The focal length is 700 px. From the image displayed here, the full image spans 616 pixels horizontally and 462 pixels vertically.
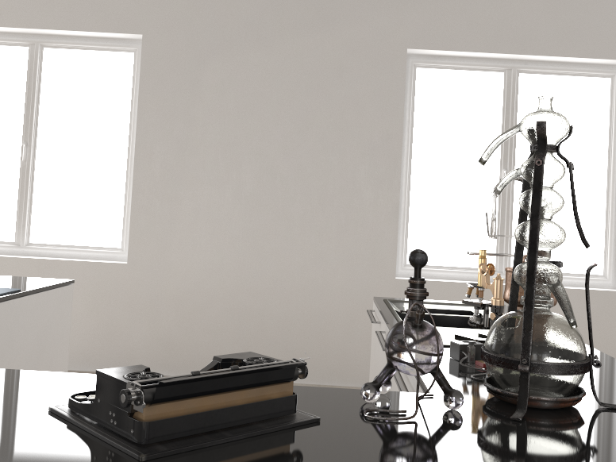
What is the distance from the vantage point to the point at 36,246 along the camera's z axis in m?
5.61

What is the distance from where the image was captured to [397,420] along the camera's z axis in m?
1.30

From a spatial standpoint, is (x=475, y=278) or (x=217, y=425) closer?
(x=217, y=425)

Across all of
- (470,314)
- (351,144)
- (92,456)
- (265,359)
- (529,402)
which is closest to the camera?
(92,456)

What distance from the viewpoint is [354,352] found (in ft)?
17.6

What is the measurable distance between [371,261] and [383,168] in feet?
2.35

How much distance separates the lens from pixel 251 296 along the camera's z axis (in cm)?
539

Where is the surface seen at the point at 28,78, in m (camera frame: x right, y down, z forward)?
(-2.23, -1.22, 5.59)

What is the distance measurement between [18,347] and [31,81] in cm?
334

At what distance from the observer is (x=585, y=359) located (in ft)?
4.75

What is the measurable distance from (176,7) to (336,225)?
210 centimetres

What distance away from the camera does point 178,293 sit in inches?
213

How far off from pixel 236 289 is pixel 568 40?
3.18 meters

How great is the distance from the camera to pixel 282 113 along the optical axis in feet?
17.6

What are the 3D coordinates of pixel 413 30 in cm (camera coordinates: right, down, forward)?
(82, -155, 532)

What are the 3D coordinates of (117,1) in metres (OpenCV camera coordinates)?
(-1.48, -1.78, 5.38)

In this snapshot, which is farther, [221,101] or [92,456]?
[221,101]

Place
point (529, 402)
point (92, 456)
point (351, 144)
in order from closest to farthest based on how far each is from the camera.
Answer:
point (92, 456)
point (529, 402)
point (351, 144)

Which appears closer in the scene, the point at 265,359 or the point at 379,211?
the point at 265,359

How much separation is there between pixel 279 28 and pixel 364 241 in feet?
5.80

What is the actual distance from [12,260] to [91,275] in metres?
0.62

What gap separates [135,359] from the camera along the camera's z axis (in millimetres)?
5428

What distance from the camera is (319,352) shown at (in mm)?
5382
